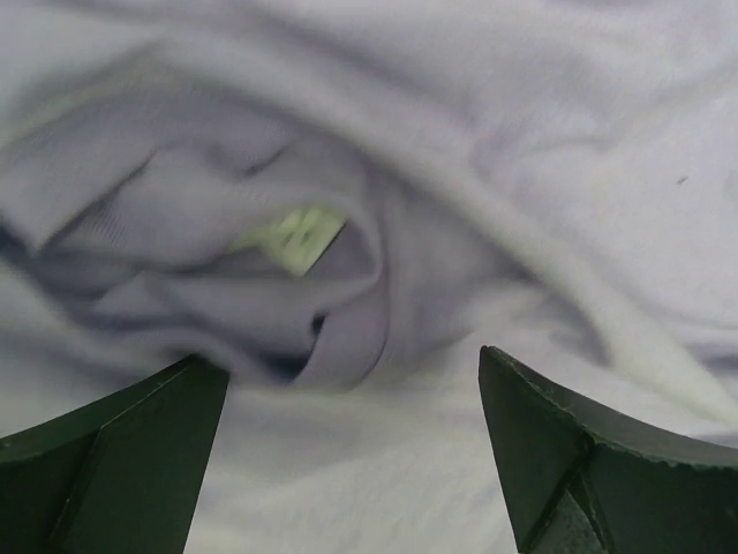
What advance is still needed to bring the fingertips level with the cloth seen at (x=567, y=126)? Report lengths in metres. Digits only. 0.074
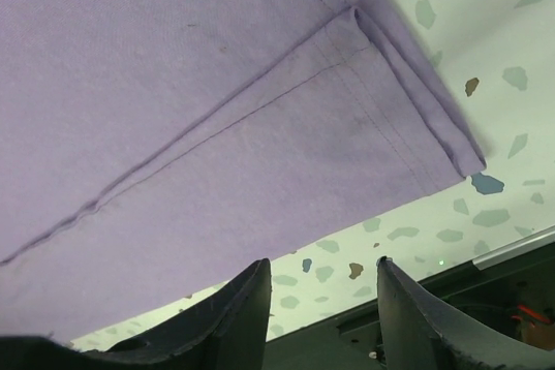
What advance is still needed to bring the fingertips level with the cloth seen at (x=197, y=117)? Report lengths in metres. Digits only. 0.084
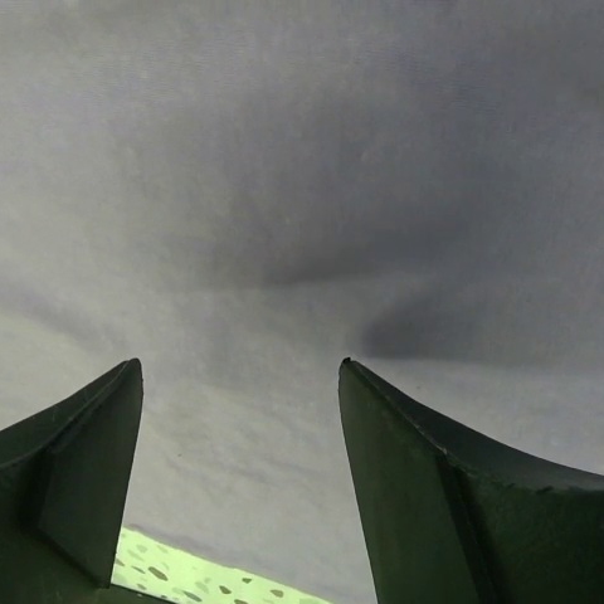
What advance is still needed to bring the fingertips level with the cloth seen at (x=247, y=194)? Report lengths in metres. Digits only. 0.031
